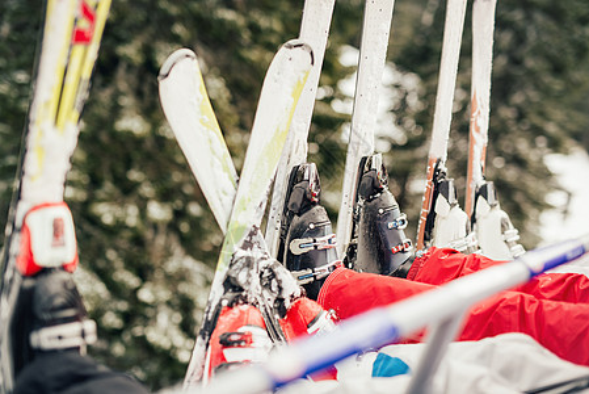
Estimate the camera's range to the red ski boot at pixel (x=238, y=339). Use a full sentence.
The depth at the red ski boot at pixel (x=238, y=339) is 1.78 metres.
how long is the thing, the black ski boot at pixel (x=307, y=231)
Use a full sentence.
A ruler laid along the black ski boot at pixel (x=307, y=231) would read about 0.37 metres.
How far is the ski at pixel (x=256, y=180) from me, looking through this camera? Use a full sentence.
The camera is separated from the ski at pixel (x=256, y=180) by 2.07 metres.
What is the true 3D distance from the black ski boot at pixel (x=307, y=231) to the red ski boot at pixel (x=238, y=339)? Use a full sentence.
The black ski boot at pixel (x=307, y=231) and the red ski boot at pixel (x=238, y=339) sit about 0.49 metres from each other.
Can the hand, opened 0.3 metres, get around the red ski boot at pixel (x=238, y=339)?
Yes.
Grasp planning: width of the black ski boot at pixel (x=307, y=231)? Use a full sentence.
To fit around the black ski boot at pixel (x=307, y=231), the fingers should spread 0.14 metres.
